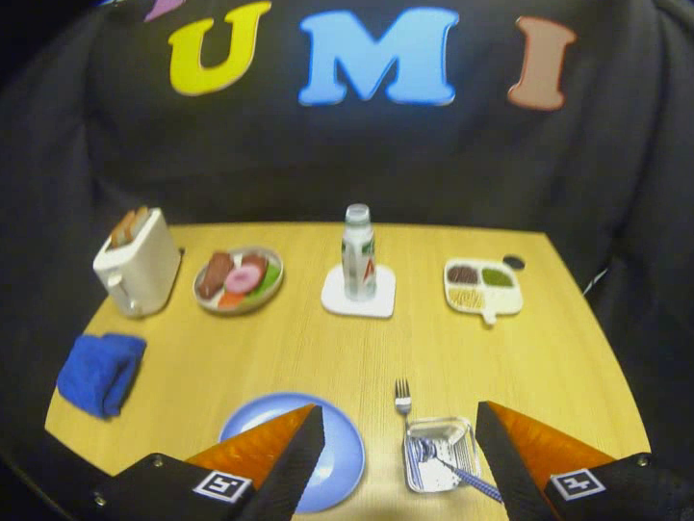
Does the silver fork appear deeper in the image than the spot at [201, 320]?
No.
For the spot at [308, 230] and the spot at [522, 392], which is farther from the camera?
The spot at [308, 230].
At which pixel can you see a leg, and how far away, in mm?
No leg in view, so I can't say.
